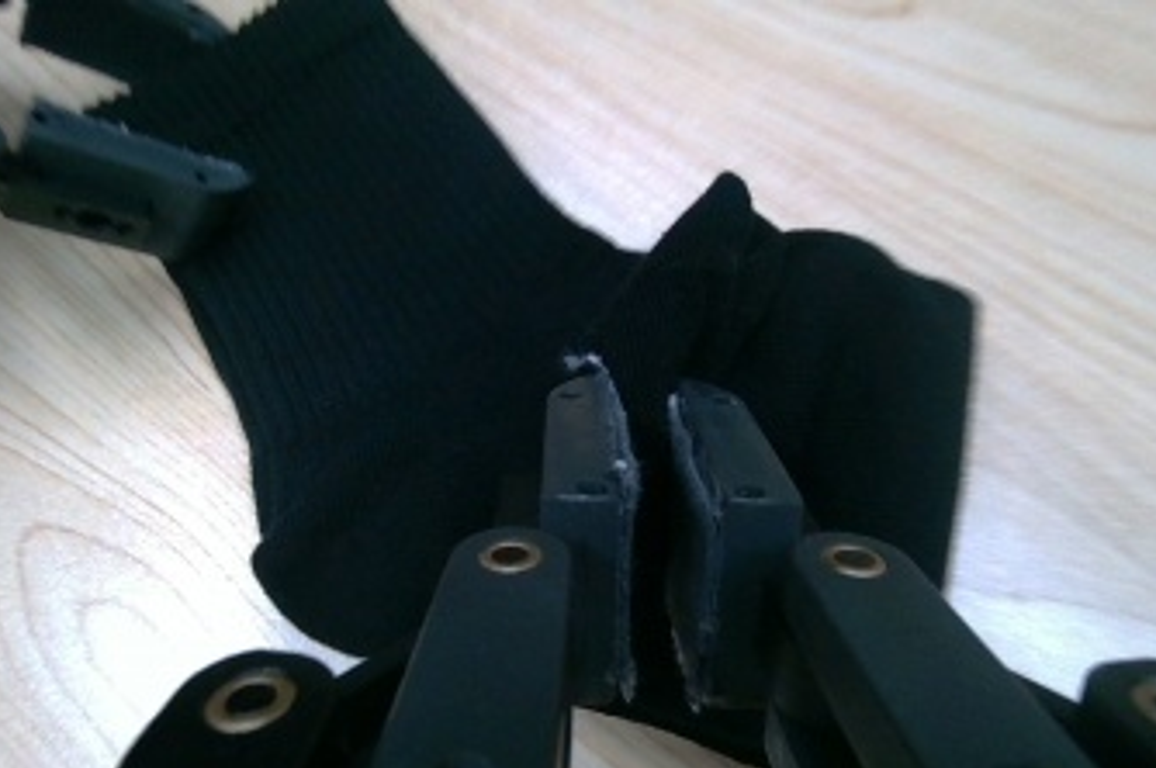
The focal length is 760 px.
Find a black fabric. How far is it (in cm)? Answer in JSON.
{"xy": [396, 295], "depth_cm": 15.9}
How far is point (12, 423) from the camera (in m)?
0.159
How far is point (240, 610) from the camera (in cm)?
13.5
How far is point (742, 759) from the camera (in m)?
0.109
